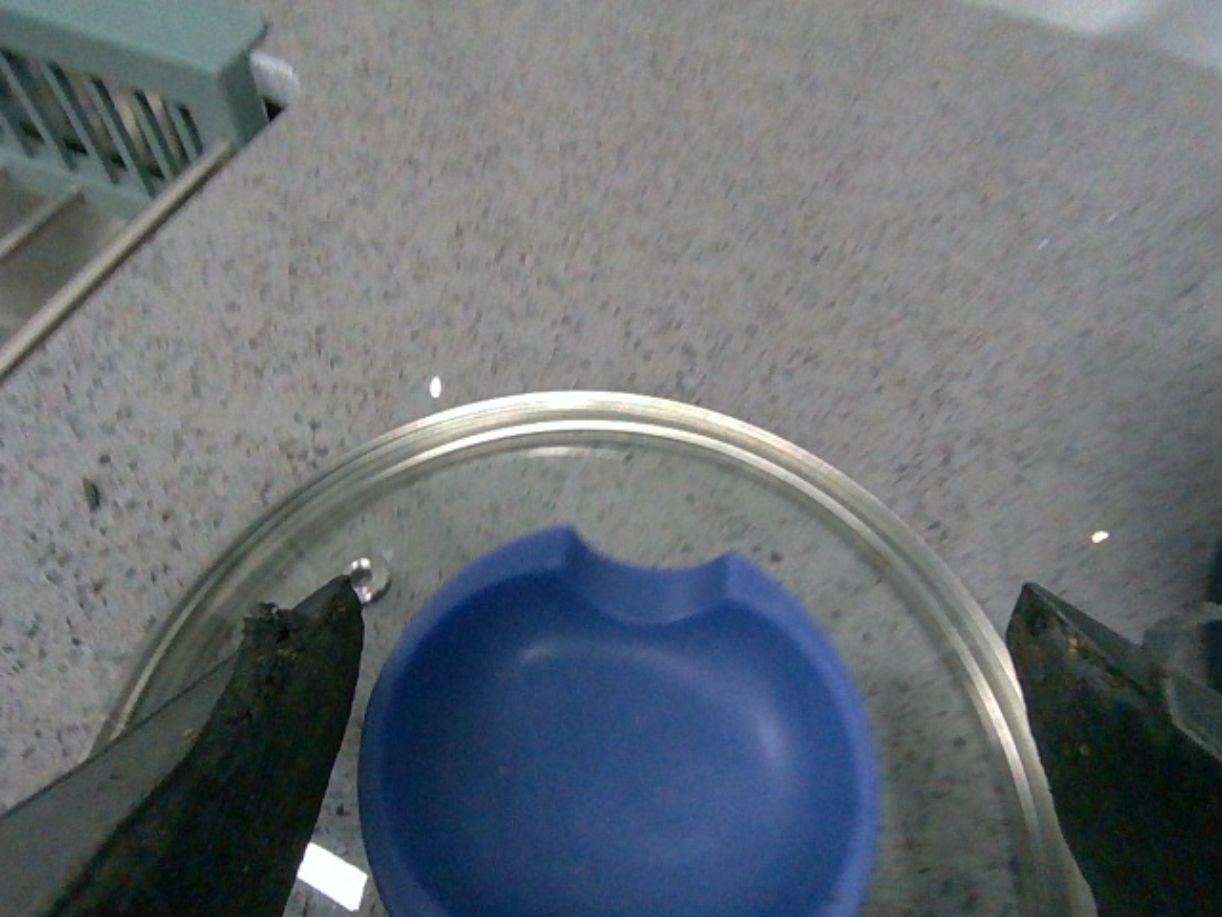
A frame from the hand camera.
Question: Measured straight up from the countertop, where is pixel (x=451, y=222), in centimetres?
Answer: Approximately 0.0 centimetres

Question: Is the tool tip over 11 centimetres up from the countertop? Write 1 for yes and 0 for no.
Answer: 0

